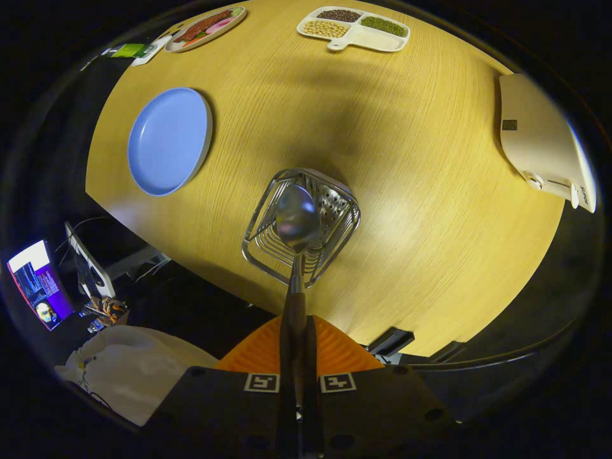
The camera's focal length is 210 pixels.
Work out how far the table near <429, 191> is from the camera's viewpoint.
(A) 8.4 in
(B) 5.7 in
A
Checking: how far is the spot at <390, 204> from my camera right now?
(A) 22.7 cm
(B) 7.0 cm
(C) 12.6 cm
A
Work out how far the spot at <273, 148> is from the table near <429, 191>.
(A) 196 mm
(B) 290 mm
A
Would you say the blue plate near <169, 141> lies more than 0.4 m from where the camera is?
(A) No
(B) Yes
A
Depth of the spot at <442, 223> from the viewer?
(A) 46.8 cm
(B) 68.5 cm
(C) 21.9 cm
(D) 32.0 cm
C
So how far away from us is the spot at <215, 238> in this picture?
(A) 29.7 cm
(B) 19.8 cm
A
